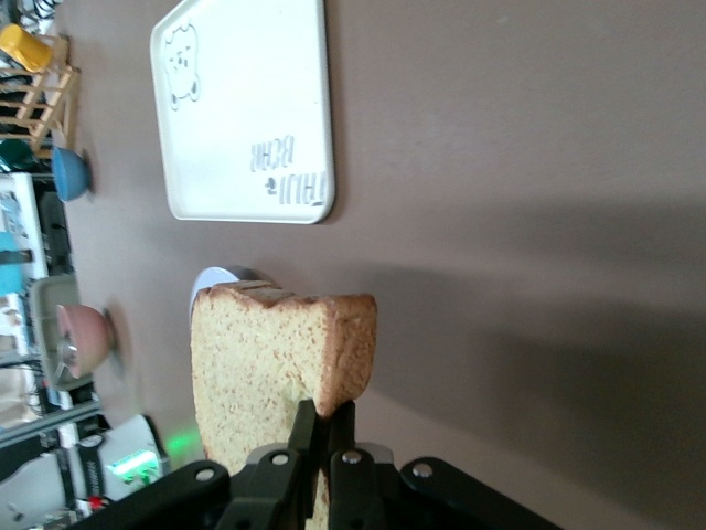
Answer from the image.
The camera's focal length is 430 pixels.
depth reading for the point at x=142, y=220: 79 centimetres.
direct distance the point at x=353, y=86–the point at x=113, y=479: 97 centimetres.
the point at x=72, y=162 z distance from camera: 105 centimetres.
